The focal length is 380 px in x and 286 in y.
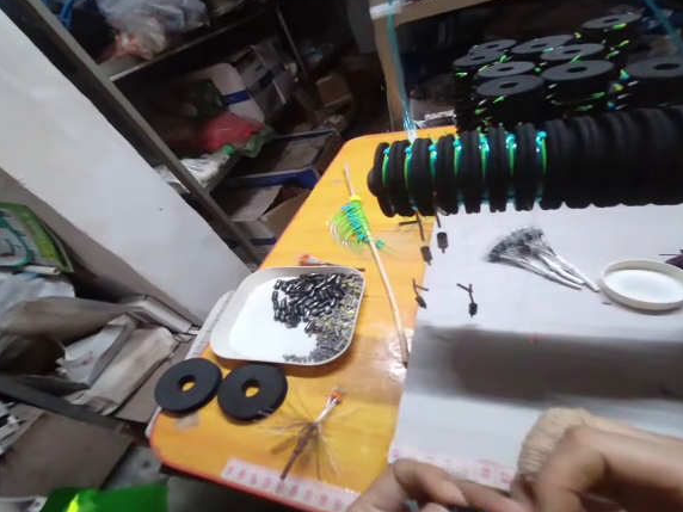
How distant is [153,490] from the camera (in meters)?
0.829

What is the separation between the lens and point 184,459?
289 millimetres

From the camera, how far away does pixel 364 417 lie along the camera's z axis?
0.284 metres

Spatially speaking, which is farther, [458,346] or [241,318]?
[241,318]

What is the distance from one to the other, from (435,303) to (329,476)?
17.6cm

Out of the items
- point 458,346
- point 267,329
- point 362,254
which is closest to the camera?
point 458,346

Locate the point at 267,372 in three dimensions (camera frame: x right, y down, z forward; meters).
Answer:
(-0.062, 0.126, 0.317)

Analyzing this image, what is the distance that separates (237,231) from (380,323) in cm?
85.6

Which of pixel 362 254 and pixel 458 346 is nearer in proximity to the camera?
pixel 458 346

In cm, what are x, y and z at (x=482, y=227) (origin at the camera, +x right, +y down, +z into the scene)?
(14.3, -4.0, 39.6)

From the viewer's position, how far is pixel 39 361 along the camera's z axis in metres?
0.834

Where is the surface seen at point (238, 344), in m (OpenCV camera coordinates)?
(-0.099, 0.111, 0.363)

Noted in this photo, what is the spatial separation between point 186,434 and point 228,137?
1.086 m

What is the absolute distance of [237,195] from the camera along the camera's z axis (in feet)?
4.686

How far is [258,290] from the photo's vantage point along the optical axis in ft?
1.342

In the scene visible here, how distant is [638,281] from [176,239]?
2.824ft

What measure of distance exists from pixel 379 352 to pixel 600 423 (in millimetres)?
170

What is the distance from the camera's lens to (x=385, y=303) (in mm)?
359

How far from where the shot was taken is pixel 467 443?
0.793ft

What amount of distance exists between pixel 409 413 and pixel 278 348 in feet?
0.445

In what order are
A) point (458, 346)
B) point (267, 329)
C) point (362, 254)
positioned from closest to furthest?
point (458, 346), point (267, 329), point (362, 254)

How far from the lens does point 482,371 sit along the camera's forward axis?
10.79 inches

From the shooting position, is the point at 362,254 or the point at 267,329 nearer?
the point at 267,329
